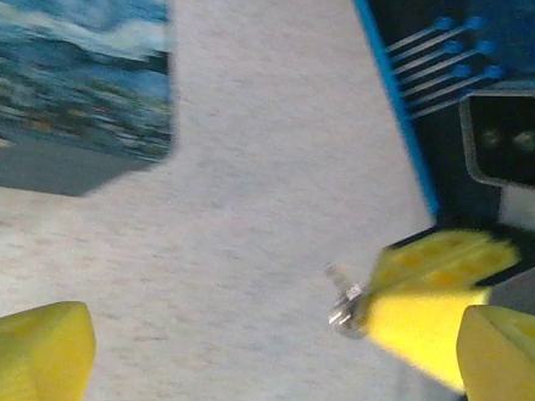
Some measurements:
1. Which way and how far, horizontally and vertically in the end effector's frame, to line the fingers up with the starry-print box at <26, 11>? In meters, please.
It's 0.104m to the left and 0.037m up in the gripper's frame.
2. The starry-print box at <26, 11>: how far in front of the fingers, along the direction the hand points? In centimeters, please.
The starry-print box at <26, 11> is 13.1cm ahead.
